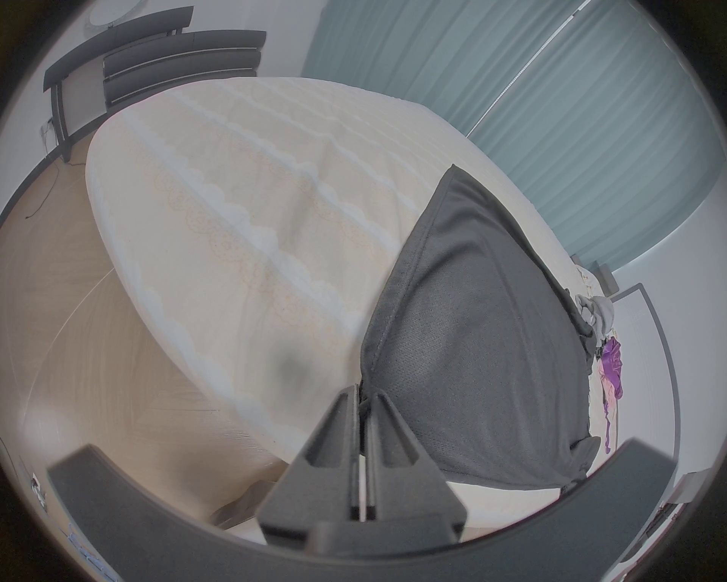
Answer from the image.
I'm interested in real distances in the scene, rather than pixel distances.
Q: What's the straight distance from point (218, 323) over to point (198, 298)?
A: Roughly 19 mm.
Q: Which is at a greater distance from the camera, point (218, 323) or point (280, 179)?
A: I'd go with point (280, 179).
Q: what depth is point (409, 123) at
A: The camera is 409 mm from point (409, 123).
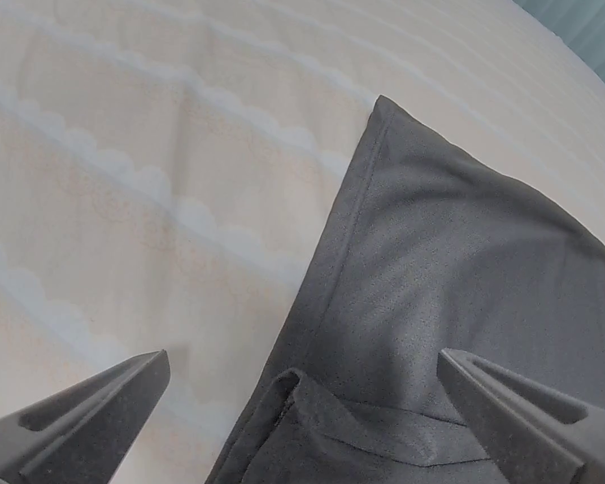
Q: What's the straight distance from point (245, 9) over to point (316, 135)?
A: Roughly 164 mm.
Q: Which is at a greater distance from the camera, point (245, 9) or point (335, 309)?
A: I'd go with point (245, 9).
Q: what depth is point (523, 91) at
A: The camera is 317 mm from point (523, 91).
